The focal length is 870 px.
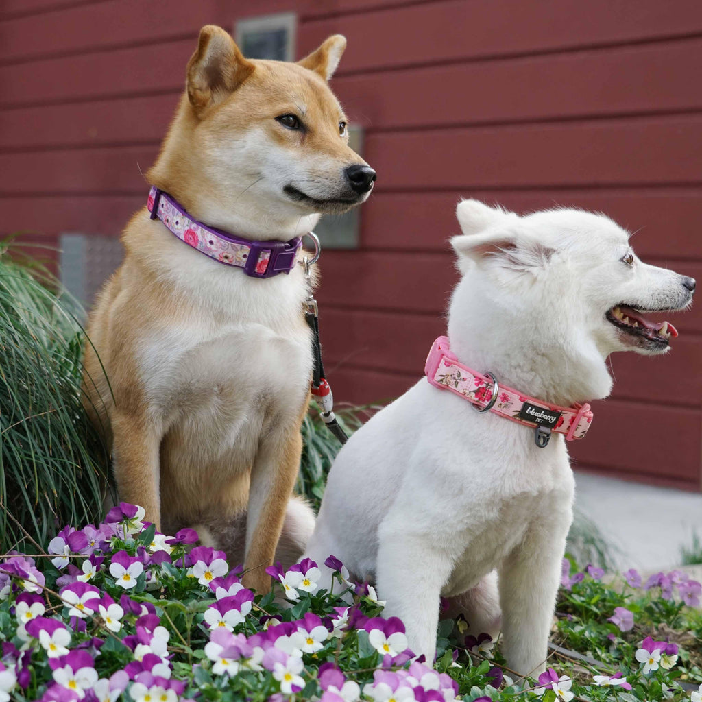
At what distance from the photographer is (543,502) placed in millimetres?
1938

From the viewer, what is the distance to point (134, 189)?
6789mm

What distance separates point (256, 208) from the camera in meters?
2.21

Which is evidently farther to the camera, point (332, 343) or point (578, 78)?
point (332, 343)

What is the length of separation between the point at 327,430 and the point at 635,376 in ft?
6.67

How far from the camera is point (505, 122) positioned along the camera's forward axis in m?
4.99

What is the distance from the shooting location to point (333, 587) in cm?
210

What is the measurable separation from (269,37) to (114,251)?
208 cm

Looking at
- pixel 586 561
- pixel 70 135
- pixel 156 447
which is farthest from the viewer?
pixel 70 135

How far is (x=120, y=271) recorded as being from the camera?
231 centimetres

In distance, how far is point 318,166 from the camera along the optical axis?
2197mm

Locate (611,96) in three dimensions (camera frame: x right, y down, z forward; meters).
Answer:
(1.38, -1.35, 4.61)

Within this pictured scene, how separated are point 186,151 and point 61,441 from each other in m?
0.85

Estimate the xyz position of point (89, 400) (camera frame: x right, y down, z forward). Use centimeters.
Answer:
(-72, 14, 240)

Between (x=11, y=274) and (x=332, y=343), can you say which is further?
(x=332, y=343)

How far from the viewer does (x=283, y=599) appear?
7.50 ft

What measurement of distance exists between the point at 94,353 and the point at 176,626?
0.92 meters

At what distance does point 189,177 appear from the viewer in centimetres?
223

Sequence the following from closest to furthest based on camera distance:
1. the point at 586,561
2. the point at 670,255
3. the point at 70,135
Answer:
1. the point at 586,561
2. the point at 670,255
3. the point at 70,135

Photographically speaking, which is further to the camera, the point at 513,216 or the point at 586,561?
the point at 586,561

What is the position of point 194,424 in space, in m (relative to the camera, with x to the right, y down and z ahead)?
(-0.40, 0.19, 2.22)

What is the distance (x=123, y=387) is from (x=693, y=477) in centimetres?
334

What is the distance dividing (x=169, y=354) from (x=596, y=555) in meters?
2.24
